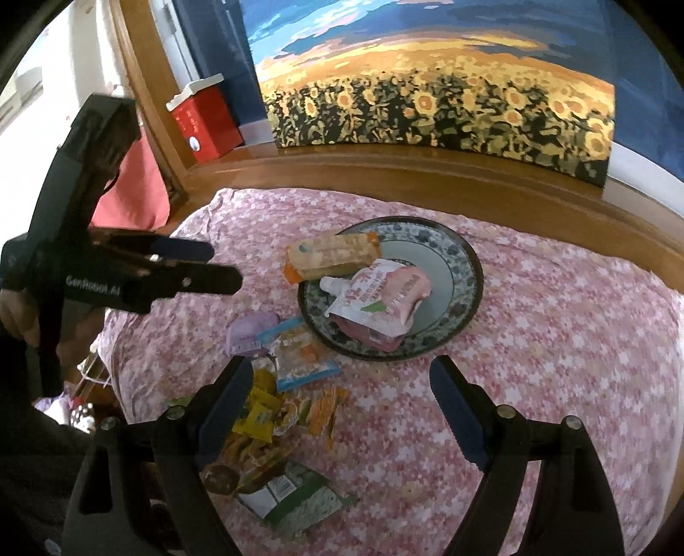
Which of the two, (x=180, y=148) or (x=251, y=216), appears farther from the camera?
(x=180, y=148)

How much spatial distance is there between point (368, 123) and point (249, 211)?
0.255 m

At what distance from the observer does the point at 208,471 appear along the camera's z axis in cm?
13.8

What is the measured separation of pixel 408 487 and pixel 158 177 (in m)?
0.866

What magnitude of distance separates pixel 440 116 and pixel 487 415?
11.58 inches

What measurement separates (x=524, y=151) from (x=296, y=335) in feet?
0.984

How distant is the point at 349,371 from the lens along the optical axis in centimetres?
20.1

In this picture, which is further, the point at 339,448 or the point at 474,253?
the point at 474,253

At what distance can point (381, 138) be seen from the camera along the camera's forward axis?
30.0 cm

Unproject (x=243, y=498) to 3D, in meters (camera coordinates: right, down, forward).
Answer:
(-0.064, 0.136, 0.118)

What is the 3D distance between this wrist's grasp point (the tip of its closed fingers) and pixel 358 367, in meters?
0.077

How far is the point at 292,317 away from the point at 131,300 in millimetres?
168

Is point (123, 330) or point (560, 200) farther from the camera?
point (123, 330)

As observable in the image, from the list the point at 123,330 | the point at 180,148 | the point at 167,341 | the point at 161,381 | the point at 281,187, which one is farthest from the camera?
the point at 180,148

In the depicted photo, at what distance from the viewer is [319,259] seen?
254 millimetres

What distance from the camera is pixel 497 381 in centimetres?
16.2

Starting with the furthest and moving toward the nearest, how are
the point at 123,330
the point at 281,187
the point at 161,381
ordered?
the point at 281,187 > the point at 123,330 > the point at 161,381

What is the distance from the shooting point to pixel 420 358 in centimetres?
19.3

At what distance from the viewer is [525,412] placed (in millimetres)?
138

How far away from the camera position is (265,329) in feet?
0.759

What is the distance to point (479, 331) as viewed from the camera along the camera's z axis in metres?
0.194

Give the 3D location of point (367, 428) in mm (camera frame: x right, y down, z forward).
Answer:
(18, 102, 168)

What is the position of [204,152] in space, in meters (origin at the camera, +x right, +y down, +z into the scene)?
(-0.359, -0.348, 0.551)

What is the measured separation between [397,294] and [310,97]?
0.314 metres

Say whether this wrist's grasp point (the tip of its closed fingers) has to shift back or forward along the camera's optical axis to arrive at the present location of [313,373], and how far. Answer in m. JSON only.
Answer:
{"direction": "forward", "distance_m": 0.066}

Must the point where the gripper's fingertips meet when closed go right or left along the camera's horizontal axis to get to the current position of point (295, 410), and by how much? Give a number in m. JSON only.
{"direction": "left", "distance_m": 0.035}

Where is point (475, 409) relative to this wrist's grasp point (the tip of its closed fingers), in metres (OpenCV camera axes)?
(0.041, 0.002, -0.061)
